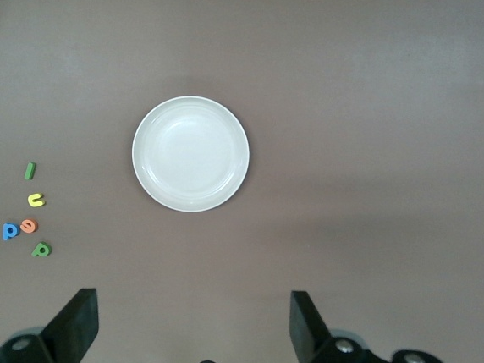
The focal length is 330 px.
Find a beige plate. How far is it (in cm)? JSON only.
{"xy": [191, 154], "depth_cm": 57.7}
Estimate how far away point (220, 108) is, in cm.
54.5
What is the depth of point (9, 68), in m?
0.551
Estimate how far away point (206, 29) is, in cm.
54.0
